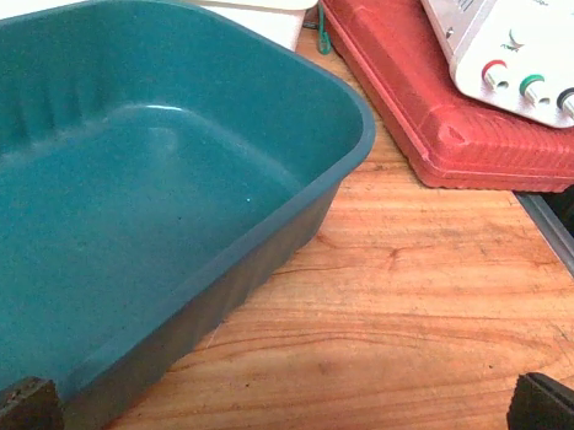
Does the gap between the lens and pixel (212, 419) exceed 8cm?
Yes.

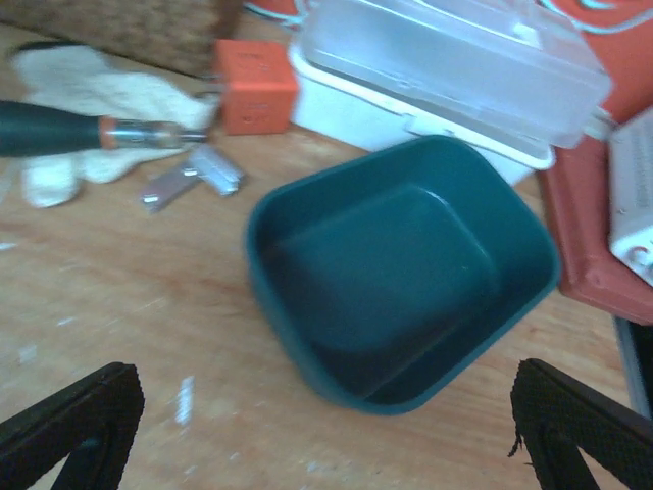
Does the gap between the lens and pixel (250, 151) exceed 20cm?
Yes.

